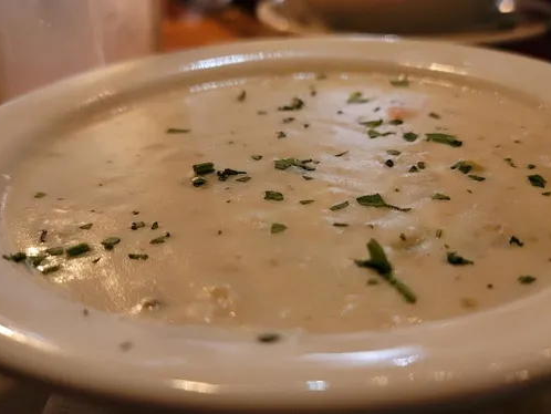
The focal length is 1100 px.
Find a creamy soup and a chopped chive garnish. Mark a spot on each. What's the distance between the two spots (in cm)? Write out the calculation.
Creamy soup: at (313, 202), depth ≈ 22.4 cm
Chopped chive garnish: at (385, 270), depth ≈ 19.7 cm
Offset in the image plane ≈ 1.8 cm
Depth offset = 22.4 − 19.7 = 2.7 cm
Straight-line distance = √(offset in the image plane² + depth offset²) = √(1.8² + 2.7²) = 3.2 cm
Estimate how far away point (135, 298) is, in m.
0.191
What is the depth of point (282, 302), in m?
0.189
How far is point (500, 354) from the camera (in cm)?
16.2
